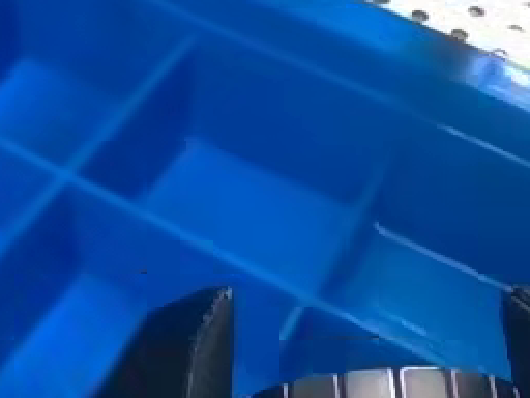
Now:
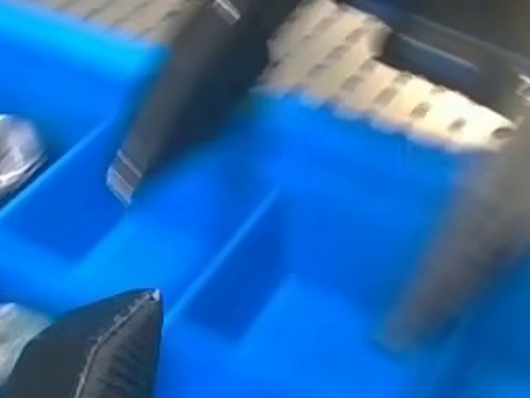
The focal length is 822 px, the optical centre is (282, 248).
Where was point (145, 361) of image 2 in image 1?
on the gripper
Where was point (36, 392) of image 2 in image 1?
on the gripper
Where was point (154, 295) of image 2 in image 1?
on the gripper
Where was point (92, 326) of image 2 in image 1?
on the gripper
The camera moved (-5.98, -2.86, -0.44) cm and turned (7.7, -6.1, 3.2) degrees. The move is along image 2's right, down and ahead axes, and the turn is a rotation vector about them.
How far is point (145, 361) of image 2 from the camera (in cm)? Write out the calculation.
In image 1: it moves with the camera, so can't triangulate
Estimated depth ≈ 9.8 cm
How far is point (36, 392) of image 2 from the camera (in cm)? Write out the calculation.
In image 1: it moves with the camera, so can't triangulate
Estimated depth ≈ 7.5 cm
